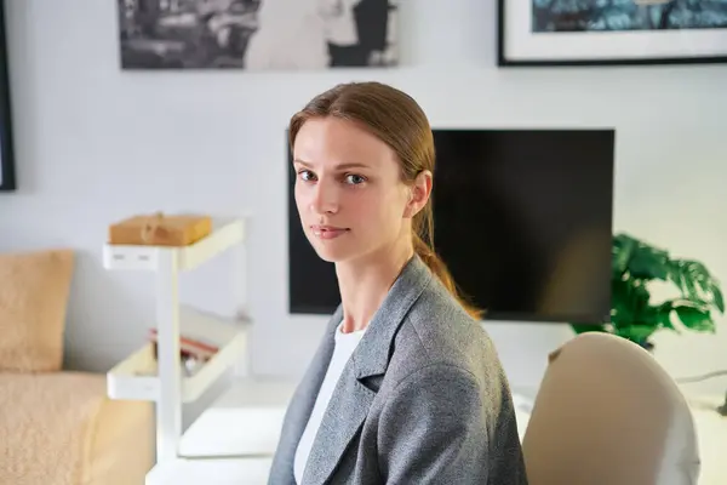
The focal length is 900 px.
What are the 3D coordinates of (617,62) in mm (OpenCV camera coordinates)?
(548, -388, 1947)

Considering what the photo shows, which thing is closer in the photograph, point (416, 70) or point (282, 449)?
point (282, 449)

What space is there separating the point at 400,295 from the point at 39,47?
1497mm

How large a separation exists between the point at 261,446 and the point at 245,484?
0.50ft

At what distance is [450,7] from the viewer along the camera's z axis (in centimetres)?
201

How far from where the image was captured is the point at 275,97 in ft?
6.82

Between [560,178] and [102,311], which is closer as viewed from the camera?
[560,178]

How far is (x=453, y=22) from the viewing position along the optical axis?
2.02 m

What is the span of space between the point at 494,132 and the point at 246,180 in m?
0.63

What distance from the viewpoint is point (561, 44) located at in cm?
196

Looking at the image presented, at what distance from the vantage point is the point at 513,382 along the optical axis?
2.11 meters

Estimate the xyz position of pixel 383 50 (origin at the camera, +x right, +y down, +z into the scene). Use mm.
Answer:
(45, -430, 2020)

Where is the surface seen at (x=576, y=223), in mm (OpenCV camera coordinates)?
(425, -38, 1805)

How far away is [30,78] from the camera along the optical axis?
2.16 m

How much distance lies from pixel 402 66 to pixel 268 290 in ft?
2.01

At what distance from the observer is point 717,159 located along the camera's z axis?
198cm

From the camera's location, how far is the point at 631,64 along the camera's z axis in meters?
1.95

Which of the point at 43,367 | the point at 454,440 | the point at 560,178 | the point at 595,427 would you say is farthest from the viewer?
the point at 43,367

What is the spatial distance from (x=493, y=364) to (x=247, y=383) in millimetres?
1199

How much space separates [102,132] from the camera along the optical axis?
2154 mm

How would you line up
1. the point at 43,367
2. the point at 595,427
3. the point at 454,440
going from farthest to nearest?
the point at 43,367, the point at 595,427, the point at 454,440

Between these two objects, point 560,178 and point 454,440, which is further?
point 560,178

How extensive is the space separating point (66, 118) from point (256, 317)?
25.9 inches
